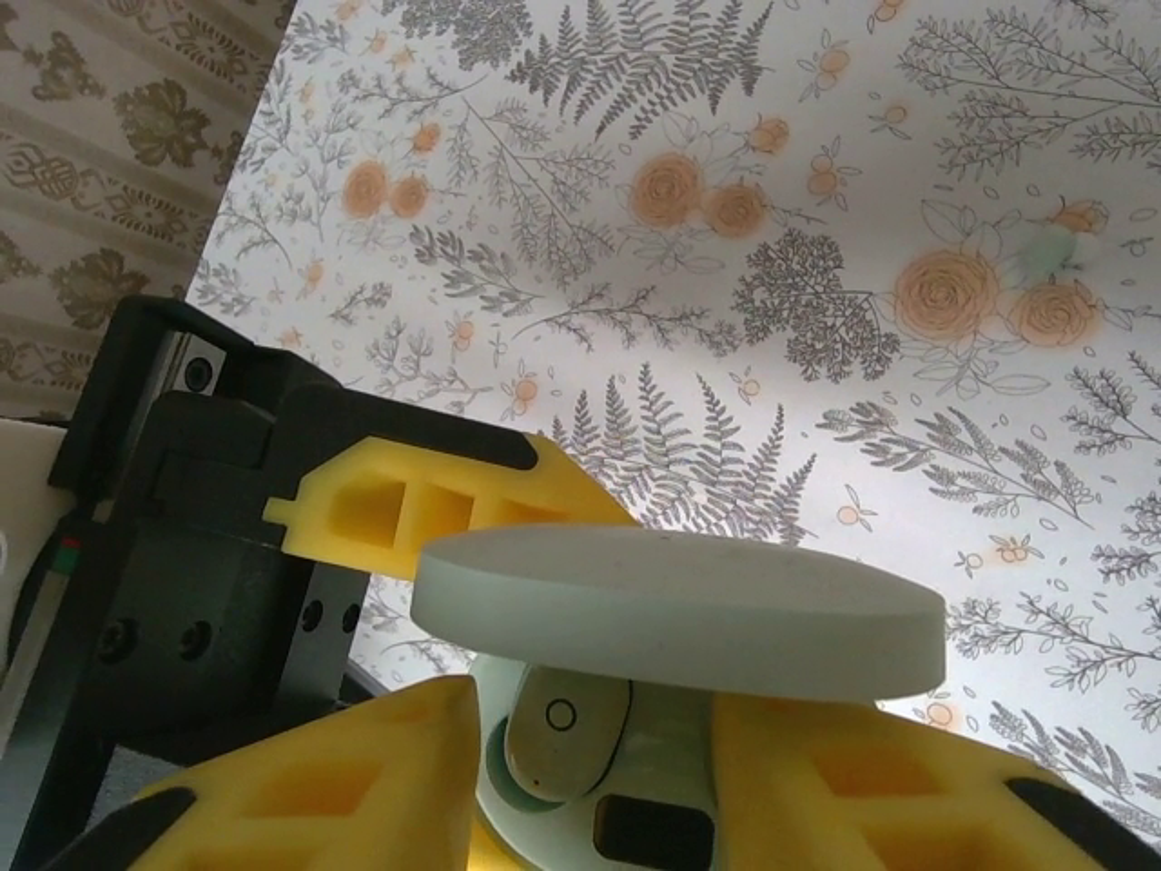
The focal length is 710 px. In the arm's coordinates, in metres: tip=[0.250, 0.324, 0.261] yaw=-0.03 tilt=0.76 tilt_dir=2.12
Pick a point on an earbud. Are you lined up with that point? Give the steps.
Earbud: at (563, 735)
Going straight down, the gripper lands at: (595, 704)
Gap right in the image ≈ -0.005 m
Gap up in the image ≈ -0.004 m
Image right, in the arm's axes = (cos(yaw), sin(yaw)) = (cos(-0.03), sin(-0.03)) = (1.000, -0.030)
Image up, in the arm's axes = (-sin(yaw), cos(yaw)) = (0.030, 1.000)
Move = gap right · image right + gap up · image up = -0.005 · (1.000, -0.030) + (-0.004) · (0.030, 1.000) = (-0.005, -0.004) m
New position = tip + move = (0.250, 0.324) + (-0.005, -0.004) = (0.245, 0.320) m
Length of the move = √((-0.005)² + (-0.004)²) = 0.006 m
Lined up (within 0.02 m)? 0.006 < 0.02, so yes
